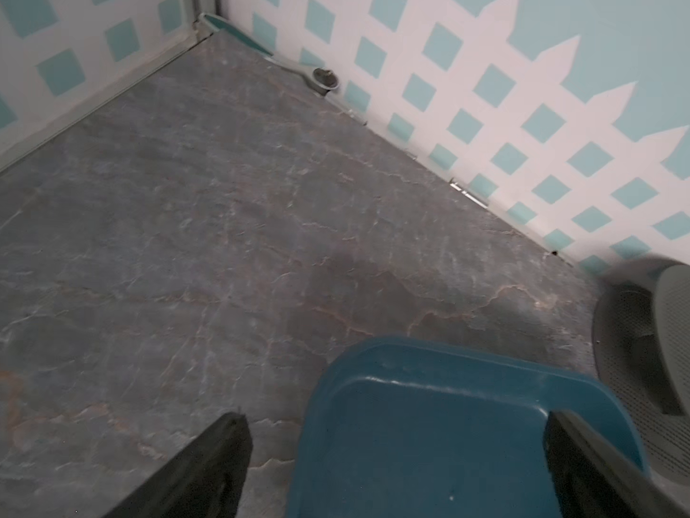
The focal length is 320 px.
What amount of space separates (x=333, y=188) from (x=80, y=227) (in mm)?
181

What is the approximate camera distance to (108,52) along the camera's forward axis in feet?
1.052

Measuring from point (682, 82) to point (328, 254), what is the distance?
0.314 m

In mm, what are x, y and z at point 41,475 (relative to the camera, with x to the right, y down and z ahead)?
(-153, 104, 192)

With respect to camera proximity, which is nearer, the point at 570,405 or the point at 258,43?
the point at 570,405

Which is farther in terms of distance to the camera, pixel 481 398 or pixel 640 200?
pixel 640 200

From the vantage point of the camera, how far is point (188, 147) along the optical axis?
28.3 centimetres

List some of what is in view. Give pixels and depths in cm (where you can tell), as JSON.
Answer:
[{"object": "grey spool", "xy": [682, 320], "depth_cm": 26.3}, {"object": "storage box", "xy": [426, 355]}]

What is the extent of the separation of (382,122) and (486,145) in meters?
0.126

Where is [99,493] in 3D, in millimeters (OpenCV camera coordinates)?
(-127, 116, 194)

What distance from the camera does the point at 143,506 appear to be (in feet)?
0.226

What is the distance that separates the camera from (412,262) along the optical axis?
294 mm

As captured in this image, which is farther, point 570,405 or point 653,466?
point 653,466

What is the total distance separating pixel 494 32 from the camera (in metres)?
0.256

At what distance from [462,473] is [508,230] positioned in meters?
0.232

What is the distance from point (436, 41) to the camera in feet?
0.936

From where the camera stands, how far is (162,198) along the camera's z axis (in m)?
0.262

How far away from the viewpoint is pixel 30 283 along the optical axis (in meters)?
0.223
